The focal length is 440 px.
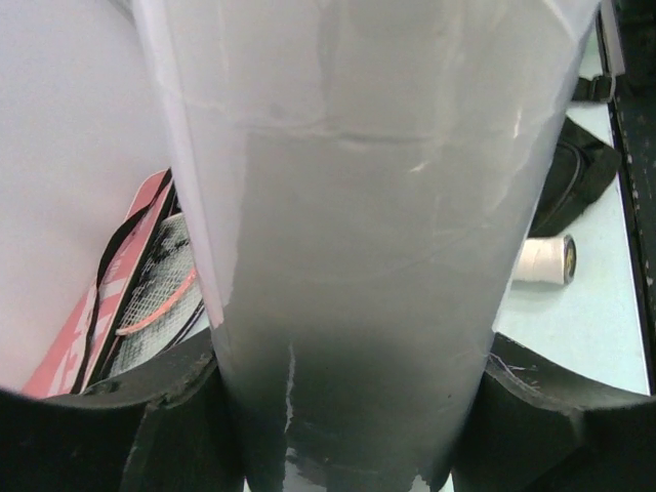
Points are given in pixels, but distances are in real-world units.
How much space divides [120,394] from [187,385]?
0.037 ft

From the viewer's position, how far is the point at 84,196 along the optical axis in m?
0.75

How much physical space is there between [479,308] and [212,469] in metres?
0.05

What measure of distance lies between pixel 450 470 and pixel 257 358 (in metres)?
0.05

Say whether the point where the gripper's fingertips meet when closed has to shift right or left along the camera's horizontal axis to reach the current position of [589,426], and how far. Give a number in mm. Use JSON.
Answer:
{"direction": "right", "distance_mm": 19}

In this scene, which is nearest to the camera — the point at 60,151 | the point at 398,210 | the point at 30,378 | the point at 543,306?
the point at 398,210

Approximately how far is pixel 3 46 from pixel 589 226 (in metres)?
0.82

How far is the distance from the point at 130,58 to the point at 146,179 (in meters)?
0.23

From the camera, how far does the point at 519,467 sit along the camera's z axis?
0.191 ft

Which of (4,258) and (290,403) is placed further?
(4,258)

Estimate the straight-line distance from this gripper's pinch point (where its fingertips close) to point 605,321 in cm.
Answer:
18.1

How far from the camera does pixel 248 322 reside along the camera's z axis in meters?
0.07

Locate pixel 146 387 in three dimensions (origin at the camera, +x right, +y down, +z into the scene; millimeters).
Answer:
(-28, 22, 71)

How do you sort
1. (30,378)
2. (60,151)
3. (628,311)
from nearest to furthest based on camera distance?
1. (628,311)
2. (30,378)
3. (60,151)

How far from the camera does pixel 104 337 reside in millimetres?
558

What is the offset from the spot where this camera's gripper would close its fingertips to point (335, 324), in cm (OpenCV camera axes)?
(-0.8, -0.7, -8.6)

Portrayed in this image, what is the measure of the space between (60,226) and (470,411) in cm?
77.2

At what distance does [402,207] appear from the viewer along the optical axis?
53 mm

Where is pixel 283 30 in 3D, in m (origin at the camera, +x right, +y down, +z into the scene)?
(-0.004, -0.022, 0.045)

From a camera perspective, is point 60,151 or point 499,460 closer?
point 499,460

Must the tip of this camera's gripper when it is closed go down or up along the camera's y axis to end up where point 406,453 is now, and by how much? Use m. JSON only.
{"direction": "down", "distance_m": 0.020}

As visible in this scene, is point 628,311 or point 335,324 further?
point 628,311

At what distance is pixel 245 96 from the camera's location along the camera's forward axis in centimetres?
5.0

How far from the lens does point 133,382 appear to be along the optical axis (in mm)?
76

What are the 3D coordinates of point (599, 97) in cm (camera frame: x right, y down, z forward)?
(22.0, -12.0, 34.0)

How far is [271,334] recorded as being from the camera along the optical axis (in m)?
0.07

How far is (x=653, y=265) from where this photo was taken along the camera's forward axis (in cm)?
24.2
